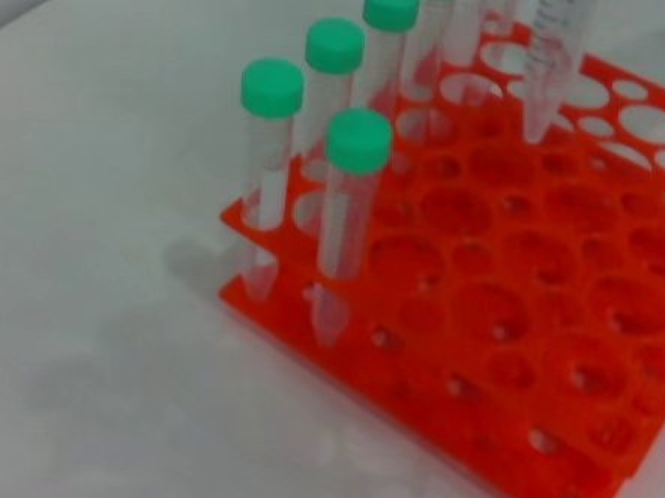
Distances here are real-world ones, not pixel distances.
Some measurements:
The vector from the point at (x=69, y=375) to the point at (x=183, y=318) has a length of 2.0 in.
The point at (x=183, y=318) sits 14.5 in from the camera.
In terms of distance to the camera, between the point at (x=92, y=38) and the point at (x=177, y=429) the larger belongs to the point at (x=92, y=38).
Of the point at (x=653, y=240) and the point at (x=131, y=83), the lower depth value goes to the point at (x=653, y=240).
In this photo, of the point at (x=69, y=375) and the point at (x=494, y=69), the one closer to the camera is the point at (x=69, y=375).
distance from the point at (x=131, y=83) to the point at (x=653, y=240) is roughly 10.5 in
